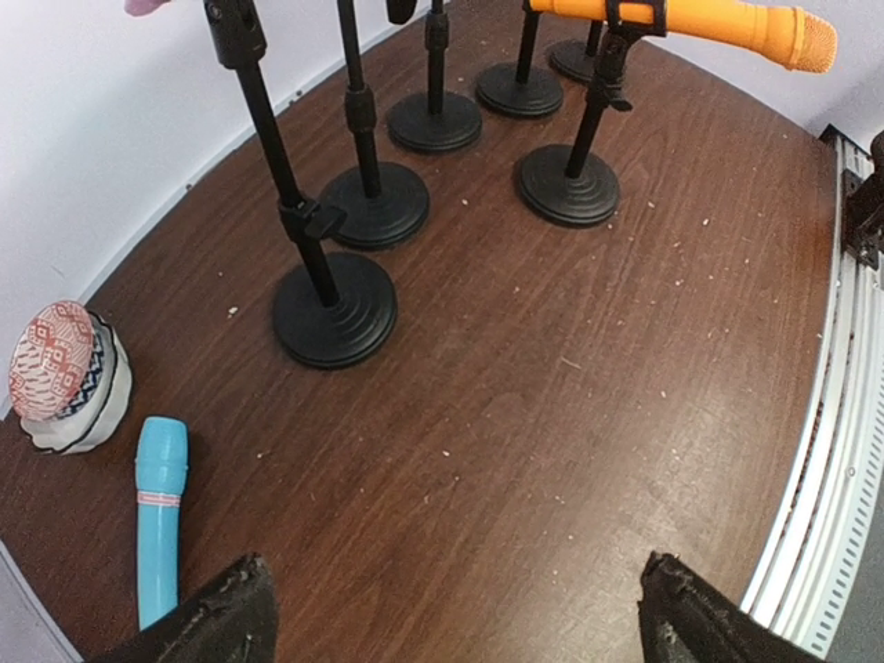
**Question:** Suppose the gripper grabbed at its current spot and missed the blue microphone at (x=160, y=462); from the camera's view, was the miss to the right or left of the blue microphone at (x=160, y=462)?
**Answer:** right

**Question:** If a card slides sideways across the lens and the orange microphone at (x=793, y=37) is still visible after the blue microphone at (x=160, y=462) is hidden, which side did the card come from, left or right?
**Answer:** left

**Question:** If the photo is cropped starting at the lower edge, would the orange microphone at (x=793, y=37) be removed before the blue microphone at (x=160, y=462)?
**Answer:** no

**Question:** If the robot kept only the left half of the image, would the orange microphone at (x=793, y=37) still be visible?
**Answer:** no

